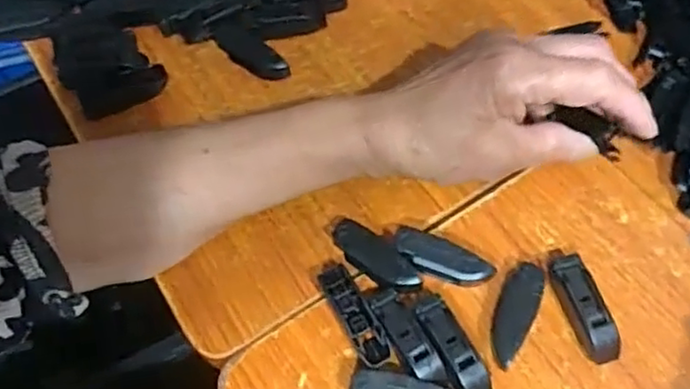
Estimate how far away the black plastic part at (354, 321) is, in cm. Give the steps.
Endpoints: (326, 264), (382, 363)
Actual size ≈ 5.9 cm
Size in the image = sqrt((382 - 326)^2 + (363 - 264)^2) = 114 px
Focal length ≈ 650 px
Depth = focal length * actual size / size in the image = 650 * 5.9 / 114 = 33.6 cm
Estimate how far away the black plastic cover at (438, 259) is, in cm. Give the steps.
Endpoints: (392, 238), (494, 274)
Actual size ≈ 5.8 cm
Size in the image = sqrt((494 - 392)^2 + (274 - 238)^2) = 108 px
Depth = focal length * actual size / size in the image = 650 * 5.8 / 108 = 34.9 cm
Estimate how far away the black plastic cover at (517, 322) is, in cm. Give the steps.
Endpoints: (533, 263), (499, 366)
Actual size ≈ 5.6 cm
Size in the image = sqrt((533 - 499)^2 + (366 - 263)^2) = 108 px
Depth = focal length * actual size / size in the image = 650 * 5.6 / 108 = 33.7 cm
